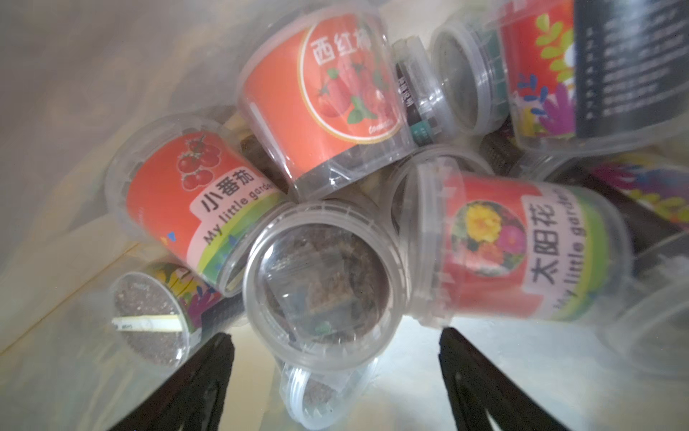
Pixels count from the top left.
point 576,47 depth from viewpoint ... 0.077 metres
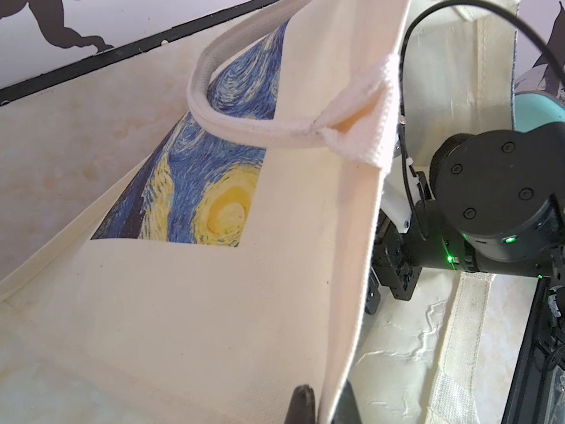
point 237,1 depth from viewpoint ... 0.641 metres
